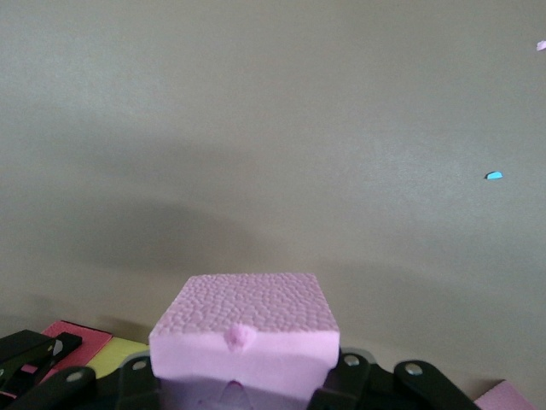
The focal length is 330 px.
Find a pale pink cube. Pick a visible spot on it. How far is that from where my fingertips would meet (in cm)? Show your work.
Where the fingertips would meet: pixel (253, 326), depth ≈ 16.4 cm
Pale pink cube: pixel (248, 330), depth ≈ 10.6 cm
Ahead = object depth - fingertip depth = 10.6 - 16.4 = -5.8 cm
Right of the fingertips ≈ 0.2 cm
Down from the fingertips ≈ -2.0 cm
Straight-line distance = √(ahead² + right² + down²) = √((-5.8)² + 0.2² + (-2.0)²) = 6.1 cm
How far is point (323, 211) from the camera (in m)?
0.32
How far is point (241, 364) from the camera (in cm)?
10.5
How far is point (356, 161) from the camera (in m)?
0.31
